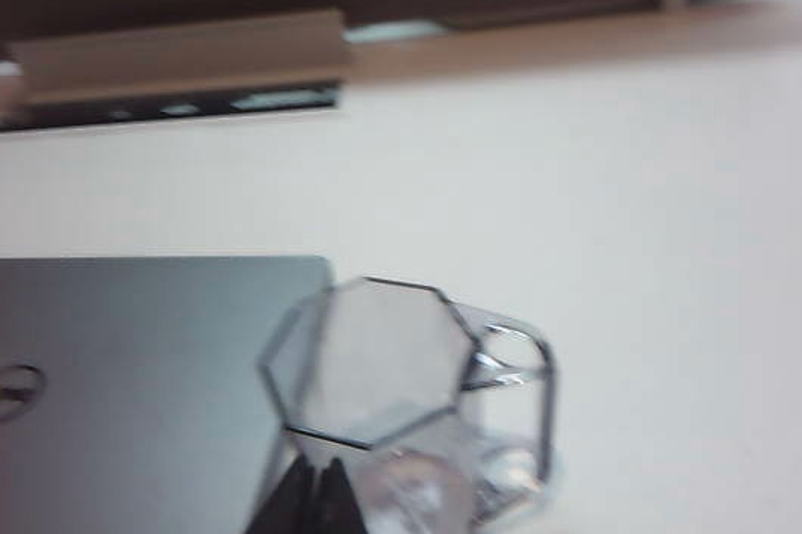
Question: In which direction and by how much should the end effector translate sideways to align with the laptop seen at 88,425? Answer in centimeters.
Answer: left by 14.5 cm

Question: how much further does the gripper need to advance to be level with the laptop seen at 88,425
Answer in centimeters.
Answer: approximately 18.0 cm

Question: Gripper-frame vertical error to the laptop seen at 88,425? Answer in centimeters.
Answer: down by 19.3 cm

